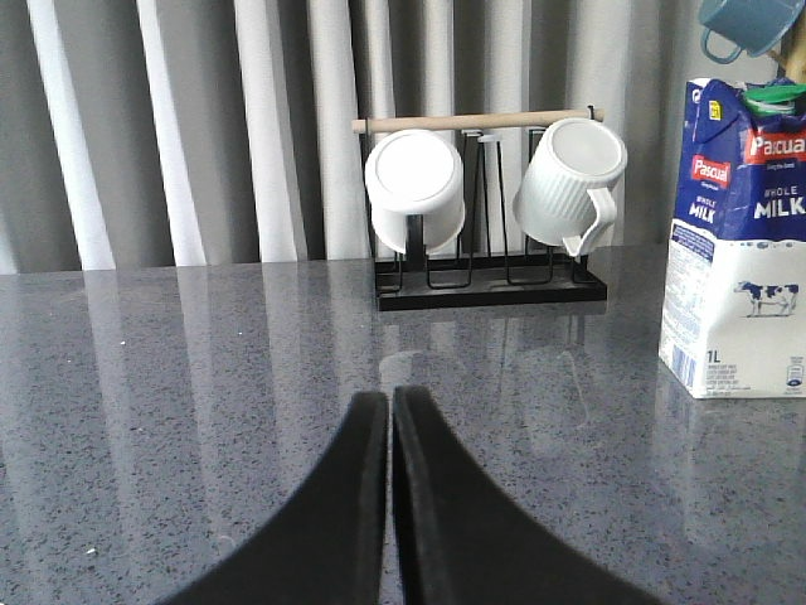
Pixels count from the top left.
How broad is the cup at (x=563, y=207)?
84mm.
